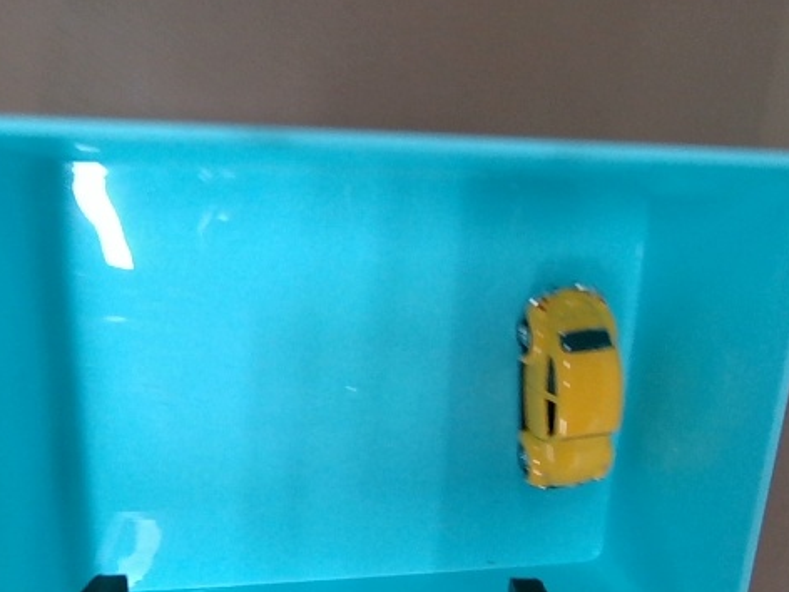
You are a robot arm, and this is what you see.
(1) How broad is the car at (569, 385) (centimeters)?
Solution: 4.7 centimeters
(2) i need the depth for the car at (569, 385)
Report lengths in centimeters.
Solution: 30.1 centimeters
